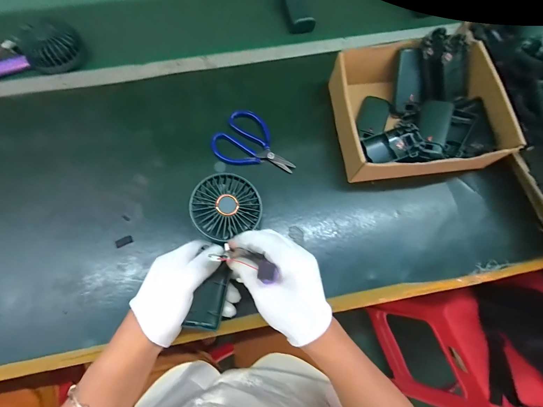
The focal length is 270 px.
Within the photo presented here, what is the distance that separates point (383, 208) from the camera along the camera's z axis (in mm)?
383

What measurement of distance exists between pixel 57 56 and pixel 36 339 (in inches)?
16.41

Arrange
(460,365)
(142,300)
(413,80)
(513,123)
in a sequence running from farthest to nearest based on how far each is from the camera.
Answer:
(460,365), (413,80), (513,123), (142,300)

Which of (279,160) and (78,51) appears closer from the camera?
(279,160)

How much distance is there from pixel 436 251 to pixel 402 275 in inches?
2.50

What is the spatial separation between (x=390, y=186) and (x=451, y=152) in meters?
0.092

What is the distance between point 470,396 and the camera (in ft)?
1.904

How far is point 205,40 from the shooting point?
52.9cm

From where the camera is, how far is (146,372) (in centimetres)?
28.8

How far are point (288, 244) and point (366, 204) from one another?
0.163m

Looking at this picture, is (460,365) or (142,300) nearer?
(142,300)

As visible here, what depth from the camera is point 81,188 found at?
0.388 meters

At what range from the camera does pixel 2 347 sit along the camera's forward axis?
328mm

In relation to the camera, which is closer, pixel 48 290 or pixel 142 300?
pixel 142 300

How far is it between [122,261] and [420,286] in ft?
1.309

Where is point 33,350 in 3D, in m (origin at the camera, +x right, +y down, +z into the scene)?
(-0.288, 0.178, 0.326)

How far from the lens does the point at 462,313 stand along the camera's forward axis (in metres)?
0.597

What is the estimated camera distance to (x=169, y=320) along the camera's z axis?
275 mm

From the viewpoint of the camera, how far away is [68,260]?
0.361 meters

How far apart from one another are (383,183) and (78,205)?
440 mm

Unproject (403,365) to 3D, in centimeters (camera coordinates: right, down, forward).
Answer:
(39.1, 48.2, 80.0)

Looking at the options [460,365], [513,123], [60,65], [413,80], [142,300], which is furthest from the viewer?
[460,365]

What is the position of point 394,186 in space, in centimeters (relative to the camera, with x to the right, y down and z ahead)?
(17.9, -2.4, 39.3)
